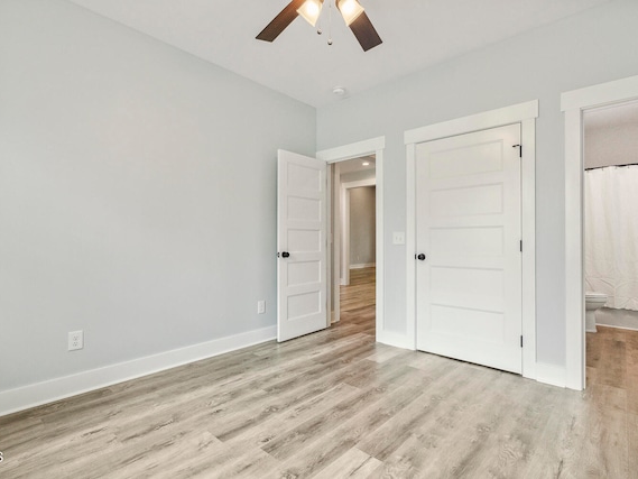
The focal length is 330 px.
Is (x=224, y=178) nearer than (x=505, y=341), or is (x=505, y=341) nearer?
(x=505, y=341)

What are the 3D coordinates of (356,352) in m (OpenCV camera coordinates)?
(0.35, 1.07, 3.16)

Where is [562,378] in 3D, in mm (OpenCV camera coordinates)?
(1764, 1007, 2395)

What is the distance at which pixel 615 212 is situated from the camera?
4.01m

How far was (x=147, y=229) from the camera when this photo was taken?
2.72 metres

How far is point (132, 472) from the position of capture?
5.06 ft

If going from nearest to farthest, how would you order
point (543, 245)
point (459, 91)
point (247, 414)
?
point (247, 414) < point (543, 245) < point (459, 91)

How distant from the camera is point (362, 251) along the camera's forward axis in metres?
10.6

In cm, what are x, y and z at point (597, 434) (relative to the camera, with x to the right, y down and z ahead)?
(151, 106, 179)

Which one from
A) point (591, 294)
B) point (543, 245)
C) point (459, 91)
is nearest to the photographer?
point (543, 245)

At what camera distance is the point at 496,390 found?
235cm

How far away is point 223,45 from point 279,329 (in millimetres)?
2686

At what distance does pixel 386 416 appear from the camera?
2.01m

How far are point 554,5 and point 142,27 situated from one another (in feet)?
9.92

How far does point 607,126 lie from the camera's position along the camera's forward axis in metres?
4.16

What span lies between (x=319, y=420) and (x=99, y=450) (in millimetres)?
1146

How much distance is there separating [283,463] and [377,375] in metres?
1.21

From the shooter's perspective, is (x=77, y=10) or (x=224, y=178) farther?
(x=224, y=178)

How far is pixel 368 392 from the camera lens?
2.34m

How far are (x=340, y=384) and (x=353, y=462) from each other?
0.88 m

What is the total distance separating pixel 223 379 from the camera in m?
2.59

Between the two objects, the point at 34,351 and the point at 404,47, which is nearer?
the point at 34,351

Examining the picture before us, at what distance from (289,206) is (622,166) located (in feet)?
13.3
